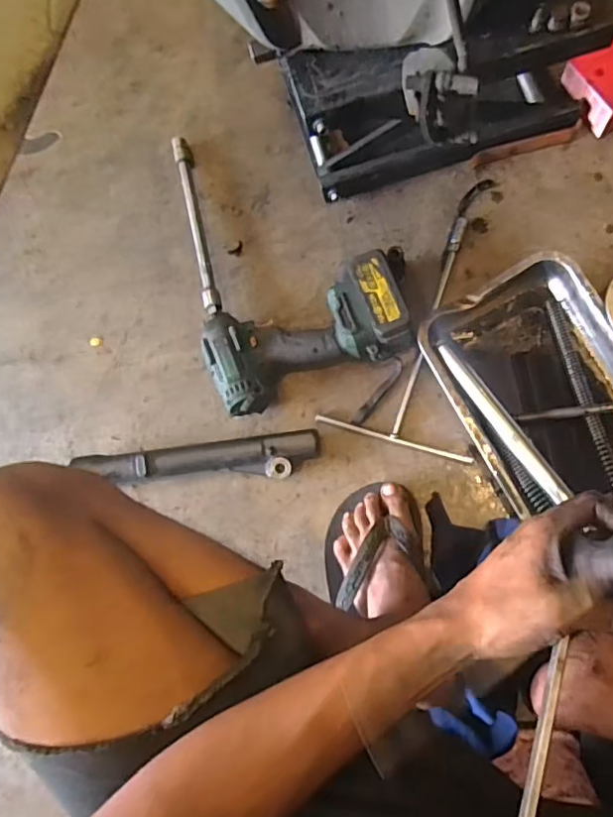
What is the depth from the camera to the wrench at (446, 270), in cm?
71.2
